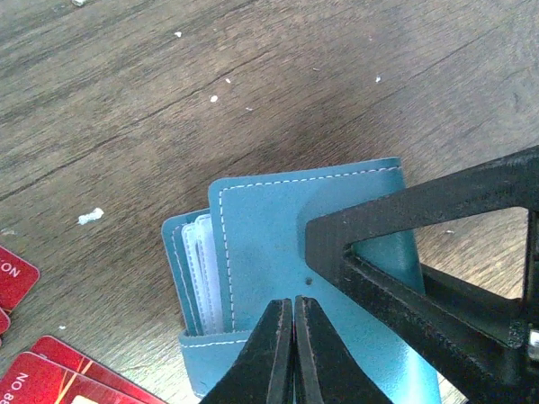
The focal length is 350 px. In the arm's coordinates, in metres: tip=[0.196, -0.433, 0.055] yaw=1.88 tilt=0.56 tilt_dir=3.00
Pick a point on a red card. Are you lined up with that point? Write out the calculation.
Red card: pixel (49, 347)
Spot straight below the gripper: (264, 287)
Error right in the image ≈ -0.073 m
Error up in the image ≈ -0.016 m
Image right, in the arm's axes = (cos(yaw), sin(yaw)) = (cos(1.88), sin(1.88)) = (-0.304, 0.953)
Image up, in the arm's axes = (-sin(yaw), cos(yaw)) = (-0.953, -0.304)
Move = error right × image right + error up × image up = -0.073 × (-0.304, 0.953) + (-0.016) × (-0.953, -0.304) = (0.037, -0.065) m
New position = tip + move = (0.196, -0.433) + (0.037, -0.065) = (0.233, -0.498) m
Distance to move = √(0.037² + (-0.065)²) = 0.075 m
Lined up (within 0.02 m)? 0.075 ≥ 0.02, so no
